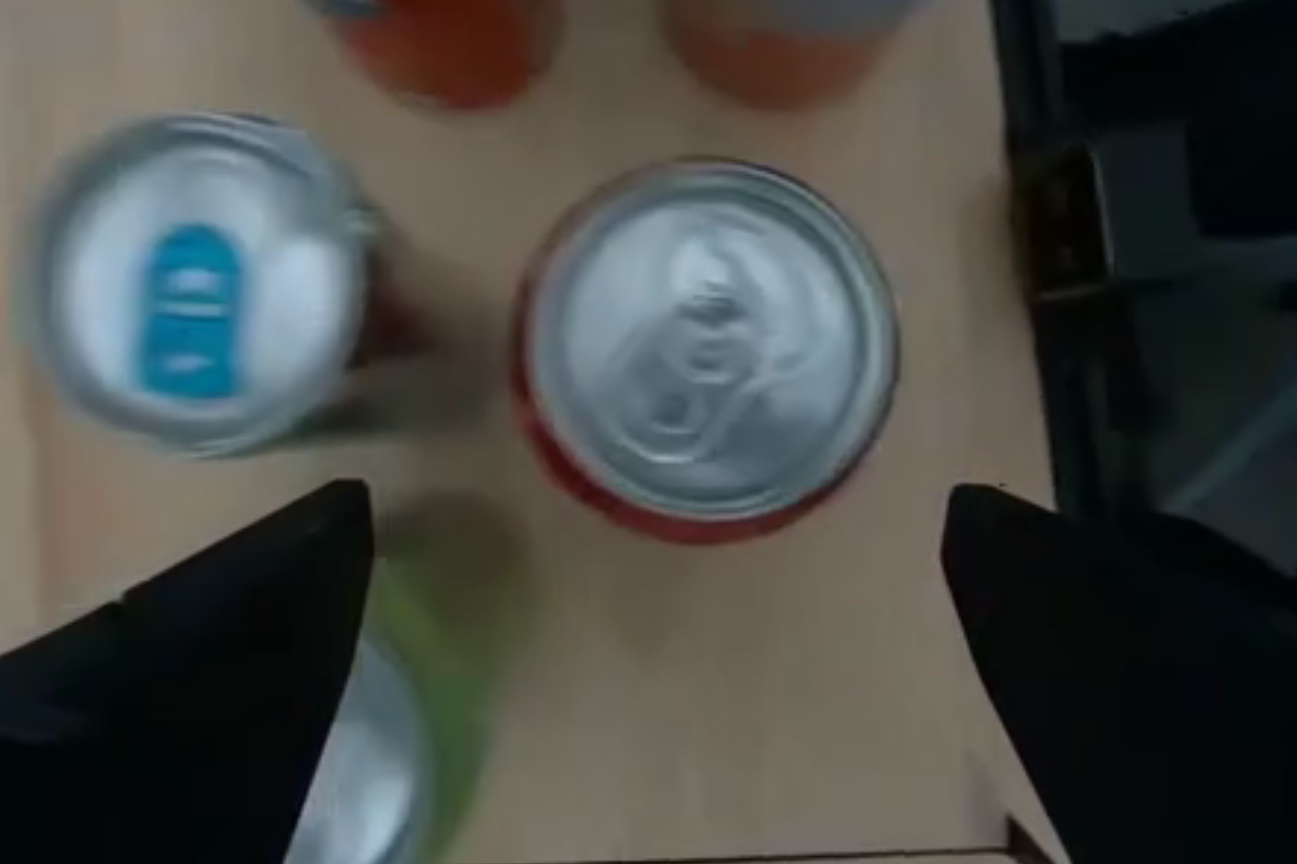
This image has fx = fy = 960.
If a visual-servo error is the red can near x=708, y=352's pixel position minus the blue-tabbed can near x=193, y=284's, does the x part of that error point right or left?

Right

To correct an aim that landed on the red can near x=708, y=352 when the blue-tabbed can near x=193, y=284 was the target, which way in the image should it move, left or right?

Left

